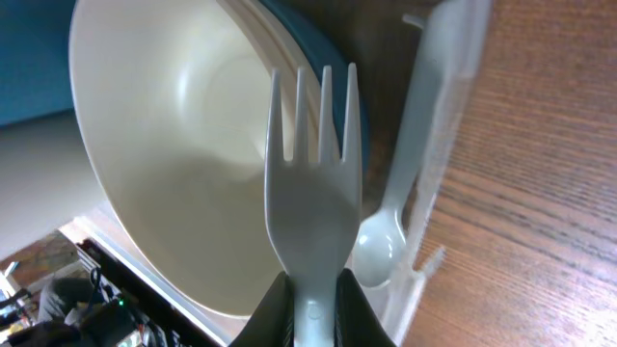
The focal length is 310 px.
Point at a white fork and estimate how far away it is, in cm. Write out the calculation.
Location: (313, 191)
Opposite edges: (265, 205), (361, 205)
Size in the image = 361 - 265 = 96 px
True size ≈ 2.6 cm
Depth = focal length × true size / size in the image = 310 × 2.6 / 96 = 8.4 cm
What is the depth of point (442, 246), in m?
0.184
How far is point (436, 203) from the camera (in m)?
0.178
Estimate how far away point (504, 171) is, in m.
0.152
